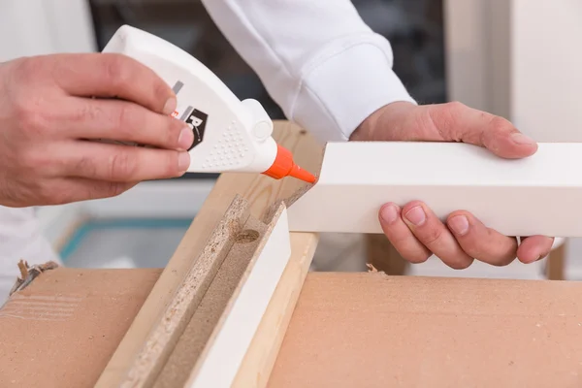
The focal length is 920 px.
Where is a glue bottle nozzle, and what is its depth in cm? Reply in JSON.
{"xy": [287, 167], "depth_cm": 69.1}
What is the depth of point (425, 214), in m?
0.689
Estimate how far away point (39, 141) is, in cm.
57.5
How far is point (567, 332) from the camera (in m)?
0.608
